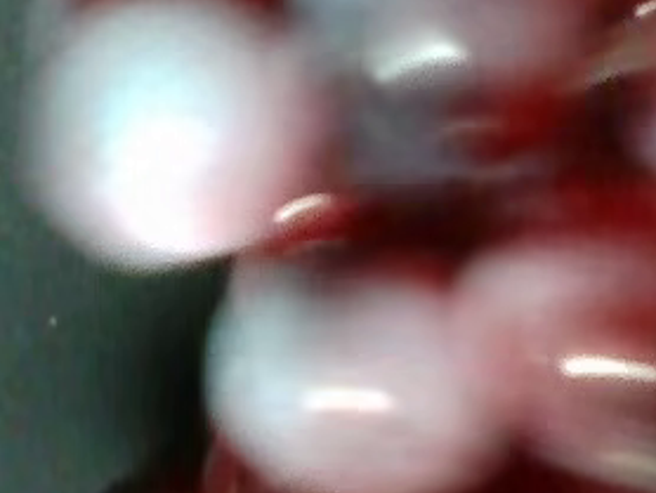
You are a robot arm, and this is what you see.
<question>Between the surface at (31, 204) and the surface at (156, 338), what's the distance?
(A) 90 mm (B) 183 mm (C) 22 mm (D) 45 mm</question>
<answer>C</answer>
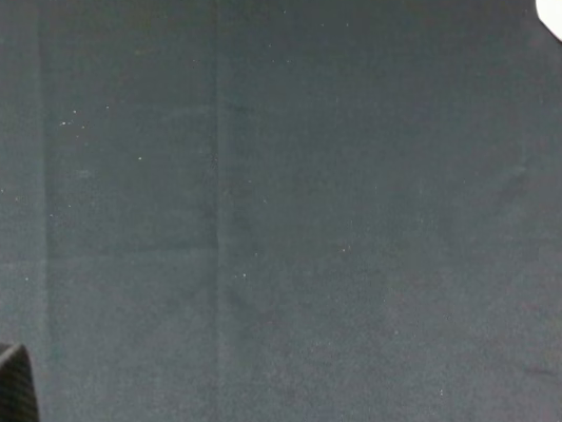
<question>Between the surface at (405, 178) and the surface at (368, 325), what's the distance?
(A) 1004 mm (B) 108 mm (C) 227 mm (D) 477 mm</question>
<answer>B</answer>
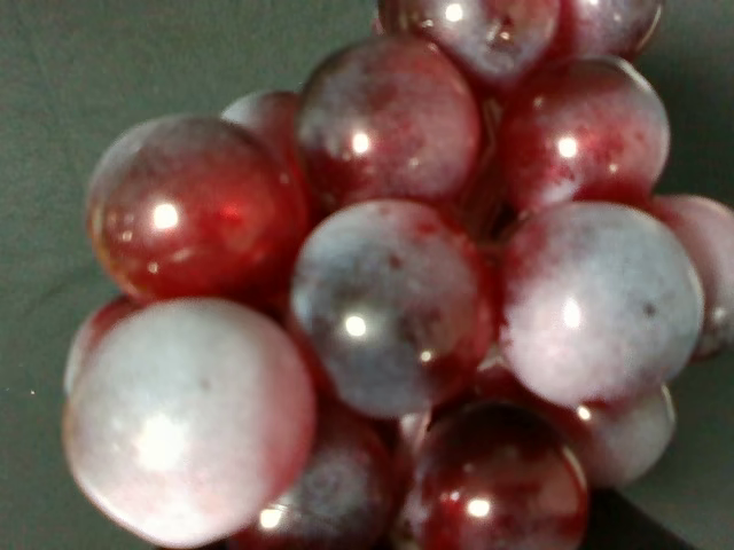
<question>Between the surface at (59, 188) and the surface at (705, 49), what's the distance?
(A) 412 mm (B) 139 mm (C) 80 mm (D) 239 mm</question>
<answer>D</answer>
